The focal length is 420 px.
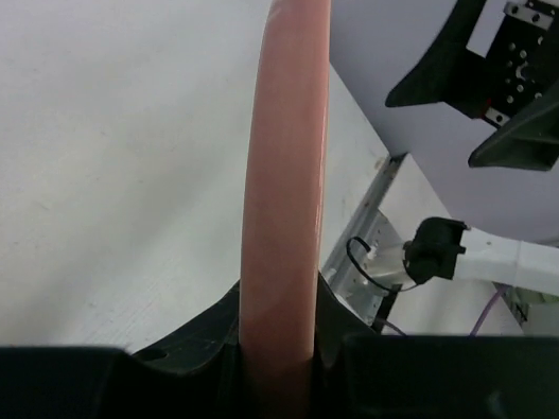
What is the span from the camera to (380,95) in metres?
0.825

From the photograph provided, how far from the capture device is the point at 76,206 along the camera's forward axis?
419 millimetres

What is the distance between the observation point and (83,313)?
0.397m

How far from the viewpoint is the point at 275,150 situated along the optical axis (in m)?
0.084

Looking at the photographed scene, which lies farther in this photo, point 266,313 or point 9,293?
point 9,293

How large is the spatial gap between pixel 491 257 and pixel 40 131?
54.5cm

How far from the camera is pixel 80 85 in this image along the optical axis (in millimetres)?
452

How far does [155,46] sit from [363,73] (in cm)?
43.0

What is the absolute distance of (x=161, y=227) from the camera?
47.2 cm

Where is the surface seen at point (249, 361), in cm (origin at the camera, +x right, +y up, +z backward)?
(-0.6, -3.0, -8.0)

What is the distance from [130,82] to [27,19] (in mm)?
110

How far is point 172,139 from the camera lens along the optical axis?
510mm

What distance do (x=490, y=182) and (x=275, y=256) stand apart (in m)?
0.868

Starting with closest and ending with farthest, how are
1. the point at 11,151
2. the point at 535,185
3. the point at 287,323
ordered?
the point at 287,323, the point at 11,151, the point at 535,185

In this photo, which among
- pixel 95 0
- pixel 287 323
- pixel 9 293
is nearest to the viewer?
pixel 287 323

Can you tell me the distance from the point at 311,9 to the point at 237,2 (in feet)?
2.026

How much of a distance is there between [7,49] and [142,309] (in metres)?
0.284

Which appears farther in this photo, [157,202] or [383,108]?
[383,108]

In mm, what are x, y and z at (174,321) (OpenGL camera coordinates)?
(-115, -123, -453)

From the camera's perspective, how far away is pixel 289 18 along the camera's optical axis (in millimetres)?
92

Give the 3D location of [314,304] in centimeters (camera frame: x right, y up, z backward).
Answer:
(0.7, -1.9, -8.2)

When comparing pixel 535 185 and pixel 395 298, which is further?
pixel 535 185

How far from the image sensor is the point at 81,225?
0.417 metres
